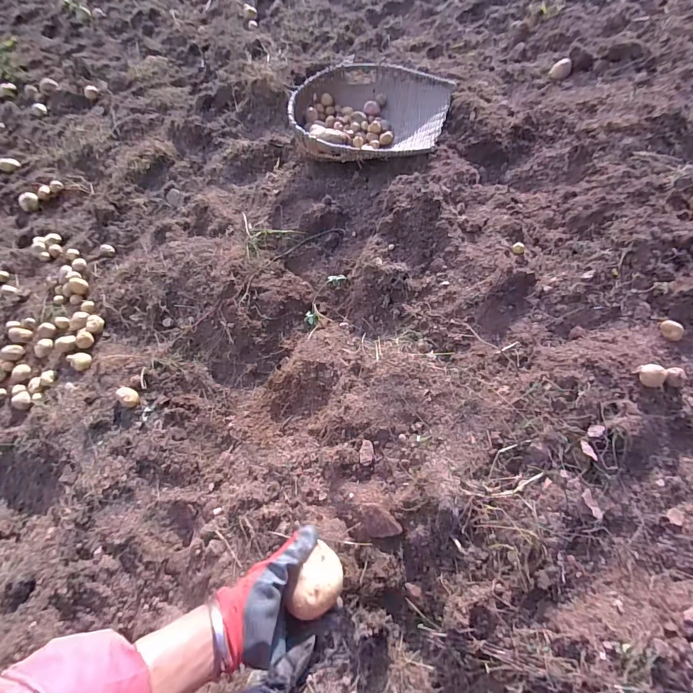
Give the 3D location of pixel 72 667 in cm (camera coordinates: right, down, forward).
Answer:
(-19.4, 22.7, 27.1)

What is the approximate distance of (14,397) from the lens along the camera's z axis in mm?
1330

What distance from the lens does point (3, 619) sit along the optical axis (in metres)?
0.97

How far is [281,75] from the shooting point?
6.081 ft

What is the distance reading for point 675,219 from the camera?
3.300 ft

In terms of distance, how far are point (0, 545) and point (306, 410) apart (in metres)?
0.98

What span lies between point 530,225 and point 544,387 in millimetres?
555

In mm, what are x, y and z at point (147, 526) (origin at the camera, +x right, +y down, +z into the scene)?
(-557, 506, 1075)

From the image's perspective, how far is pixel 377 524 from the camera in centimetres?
85.8

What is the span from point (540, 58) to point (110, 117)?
2224 millimetres

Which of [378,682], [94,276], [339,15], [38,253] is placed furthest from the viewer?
[339,15]

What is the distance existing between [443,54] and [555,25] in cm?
46.3

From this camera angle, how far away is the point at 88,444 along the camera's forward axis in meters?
1.17

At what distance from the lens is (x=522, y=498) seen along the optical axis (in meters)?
0.82

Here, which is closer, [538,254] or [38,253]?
[538,254]

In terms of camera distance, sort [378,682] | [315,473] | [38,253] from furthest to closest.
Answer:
[38,253]
[315,473]
[378,682]

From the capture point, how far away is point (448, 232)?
3.927 feet

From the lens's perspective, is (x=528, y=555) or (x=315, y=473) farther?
(x=315, y=473)

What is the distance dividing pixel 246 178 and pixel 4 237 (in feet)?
4.21

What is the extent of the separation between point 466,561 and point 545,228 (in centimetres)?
95.2

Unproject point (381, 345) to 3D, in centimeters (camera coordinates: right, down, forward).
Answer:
(10.1, -0.4, 109.1)

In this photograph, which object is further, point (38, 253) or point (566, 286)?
point (38, 253)

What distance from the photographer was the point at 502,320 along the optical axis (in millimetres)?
1046
